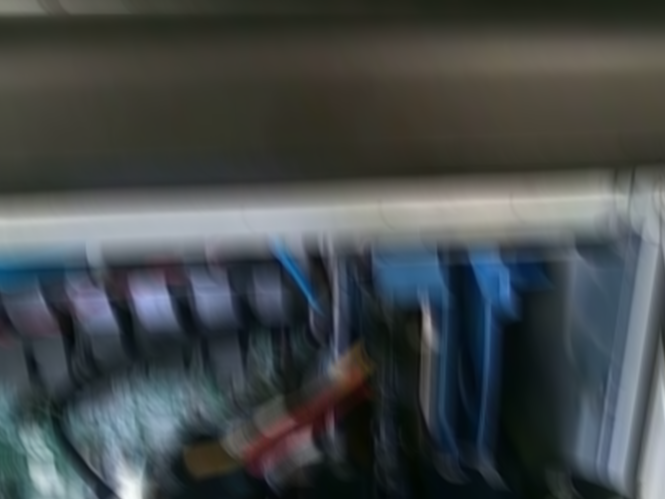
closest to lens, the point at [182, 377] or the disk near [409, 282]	The disk near [409, 282]
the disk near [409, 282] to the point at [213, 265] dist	78 mm
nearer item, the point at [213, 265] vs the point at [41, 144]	The point at [41, 144]
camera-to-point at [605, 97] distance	129 mm
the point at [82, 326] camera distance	222 mm
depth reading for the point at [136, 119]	125 mm
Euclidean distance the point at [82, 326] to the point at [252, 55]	138 mm
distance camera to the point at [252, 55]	123 mm
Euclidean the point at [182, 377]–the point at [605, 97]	169 mm
